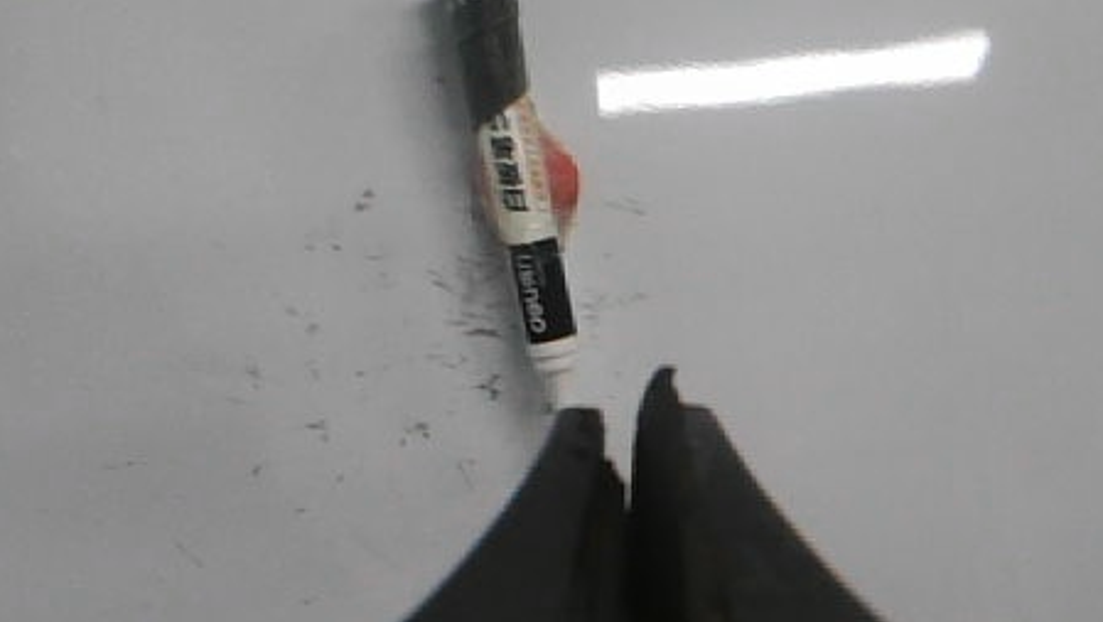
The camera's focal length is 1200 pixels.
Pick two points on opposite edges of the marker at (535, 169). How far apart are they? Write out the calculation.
True size ~ 2.8 cm
Endpoints: (482, 186), (572, 159)
Size in pixels = sqrt((572 - 482)**2 + (186 - 159)**2) = 94 px
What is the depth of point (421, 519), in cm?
35.5
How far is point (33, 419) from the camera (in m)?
0.343
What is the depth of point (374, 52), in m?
0.347
